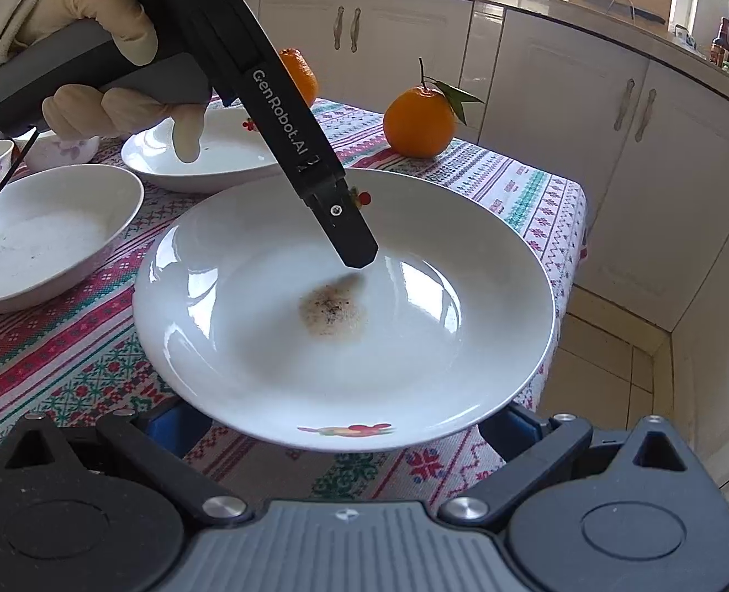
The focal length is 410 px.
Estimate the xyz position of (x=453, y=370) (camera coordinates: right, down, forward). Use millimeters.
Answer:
(34, 28, 152)

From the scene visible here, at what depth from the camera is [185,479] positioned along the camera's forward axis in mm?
63

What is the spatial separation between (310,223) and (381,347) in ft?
0.270

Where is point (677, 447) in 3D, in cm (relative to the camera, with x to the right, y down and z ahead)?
(7.1, 3.4, 6.8)

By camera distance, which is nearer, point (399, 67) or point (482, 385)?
point (482, 385)

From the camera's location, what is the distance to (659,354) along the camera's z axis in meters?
0.994

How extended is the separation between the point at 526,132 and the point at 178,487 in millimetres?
1111

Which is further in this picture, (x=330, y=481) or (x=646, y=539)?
(x=330, y=481)

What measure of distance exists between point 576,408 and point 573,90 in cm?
77.8

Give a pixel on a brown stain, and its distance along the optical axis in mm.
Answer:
(331, 310), 176 mm

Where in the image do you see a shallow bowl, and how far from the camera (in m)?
(30,241), 0.233 m

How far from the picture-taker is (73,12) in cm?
10.6

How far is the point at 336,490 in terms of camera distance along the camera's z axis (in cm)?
15.1

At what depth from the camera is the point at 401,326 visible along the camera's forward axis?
0.565ft

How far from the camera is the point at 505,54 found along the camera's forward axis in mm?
876

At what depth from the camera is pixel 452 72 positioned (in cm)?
97.4

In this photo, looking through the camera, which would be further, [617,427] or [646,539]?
[617,427]

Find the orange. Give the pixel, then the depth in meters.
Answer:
[419, 122], 0.407 meters

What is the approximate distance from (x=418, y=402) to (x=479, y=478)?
0.059m

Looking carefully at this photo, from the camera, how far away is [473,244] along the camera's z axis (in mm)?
194
